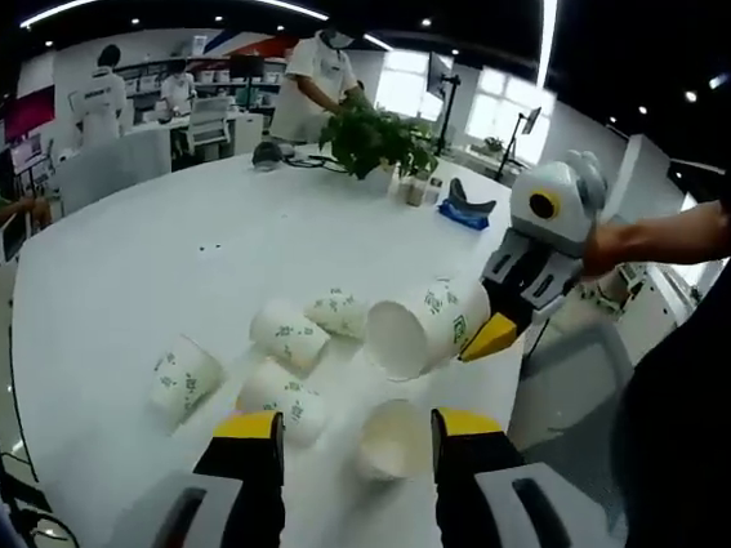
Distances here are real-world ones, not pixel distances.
Pixel x=304, y=146 and pixel x=173, y=375 sit about 131.8 cm from each other.
Pixel x=175, y=228 and pixel x=420, y=108 sit about 575.4 cm from each other.
Pixel x=370, y=368 and pixel x=172, y=299 sit about 32.3 cm from each other.
The camera sees pixel x=175, y=228 at a depth of 50.0 cm.
